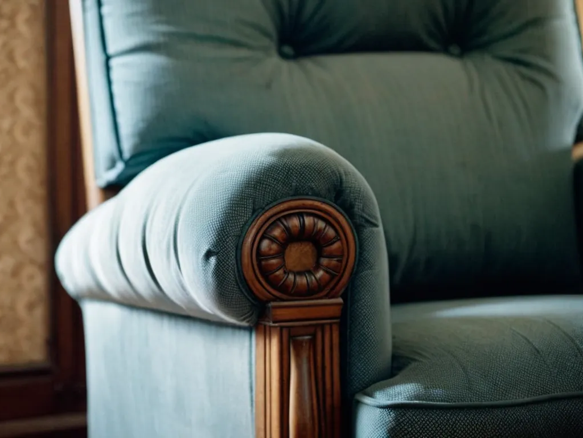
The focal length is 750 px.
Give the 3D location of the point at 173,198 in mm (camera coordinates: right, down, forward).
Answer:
(-96, -16, 611)

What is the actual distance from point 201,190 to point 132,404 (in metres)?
0.36

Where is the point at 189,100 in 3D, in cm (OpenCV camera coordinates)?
(-13, -14, 92)

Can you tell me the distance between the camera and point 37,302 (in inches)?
57.3

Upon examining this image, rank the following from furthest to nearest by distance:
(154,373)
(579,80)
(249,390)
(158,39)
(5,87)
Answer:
(5,87), (579,80), (158,39), (154,373), (249,390)

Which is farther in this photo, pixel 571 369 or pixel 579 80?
pixel 579 80

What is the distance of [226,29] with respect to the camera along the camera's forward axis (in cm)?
99

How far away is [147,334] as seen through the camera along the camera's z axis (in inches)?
30.6

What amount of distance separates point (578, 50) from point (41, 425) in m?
1.15

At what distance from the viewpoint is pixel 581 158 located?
1.08 metres

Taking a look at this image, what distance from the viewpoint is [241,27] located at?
1.00 m

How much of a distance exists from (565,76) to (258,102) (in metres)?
0.48

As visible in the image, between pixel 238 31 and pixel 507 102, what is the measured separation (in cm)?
40

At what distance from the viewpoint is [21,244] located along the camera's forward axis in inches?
56.8

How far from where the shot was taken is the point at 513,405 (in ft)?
1.84

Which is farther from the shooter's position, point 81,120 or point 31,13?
point 31,13

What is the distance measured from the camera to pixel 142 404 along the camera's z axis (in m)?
0.80

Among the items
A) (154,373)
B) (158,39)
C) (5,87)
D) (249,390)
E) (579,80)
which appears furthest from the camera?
(5,87)

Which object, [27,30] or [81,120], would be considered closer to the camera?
[81,120]

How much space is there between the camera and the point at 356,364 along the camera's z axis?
58cm

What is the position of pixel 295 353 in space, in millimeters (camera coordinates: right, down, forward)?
(3, 100, 558)

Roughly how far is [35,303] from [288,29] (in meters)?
0.75

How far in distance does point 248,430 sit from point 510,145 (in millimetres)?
627
